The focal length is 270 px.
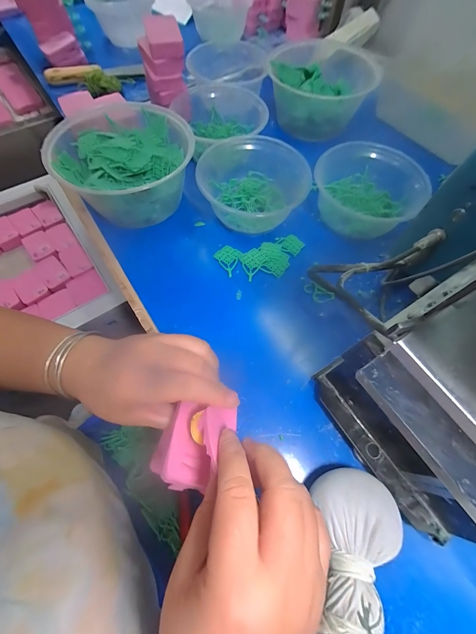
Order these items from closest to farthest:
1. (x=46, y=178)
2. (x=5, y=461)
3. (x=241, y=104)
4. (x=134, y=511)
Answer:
1. (x=5, y=461)
2. (x=134, y=511)
3. (x=241, y=104)
4. (x=46, y=178)

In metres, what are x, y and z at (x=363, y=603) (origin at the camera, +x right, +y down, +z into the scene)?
(0.081, 0.183, 0.172)

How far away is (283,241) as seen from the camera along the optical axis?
0.352 m

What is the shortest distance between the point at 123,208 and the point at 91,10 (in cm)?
53.9

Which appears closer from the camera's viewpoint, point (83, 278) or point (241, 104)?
point (241, 104)

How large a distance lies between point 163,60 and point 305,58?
255mm

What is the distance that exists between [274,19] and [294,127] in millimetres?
393

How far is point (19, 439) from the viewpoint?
0.193 metres

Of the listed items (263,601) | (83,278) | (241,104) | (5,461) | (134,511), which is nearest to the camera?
(263,601)

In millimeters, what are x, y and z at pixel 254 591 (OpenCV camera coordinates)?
(7, 112, 110)

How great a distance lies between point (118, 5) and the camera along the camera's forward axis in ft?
1.694

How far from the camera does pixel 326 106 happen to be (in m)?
0.390

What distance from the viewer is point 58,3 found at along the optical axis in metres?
0.473

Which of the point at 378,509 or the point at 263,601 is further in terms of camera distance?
the point at 378,509

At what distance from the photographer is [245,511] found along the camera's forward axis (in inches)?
4.95

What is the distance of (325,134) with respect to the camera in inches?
17.79

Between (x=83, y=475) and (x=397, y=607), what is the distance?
10.19 inches

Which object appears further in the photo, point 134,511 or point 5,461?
point 134,511

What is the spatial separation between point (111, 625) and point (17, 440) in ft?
0.430

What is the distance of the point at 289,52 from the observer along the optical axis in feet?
1.448

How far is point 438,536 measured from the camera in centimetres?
21.2

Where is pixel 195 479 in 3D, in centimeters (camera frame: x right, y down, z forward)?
(-2.7, 10.4, 17.2)
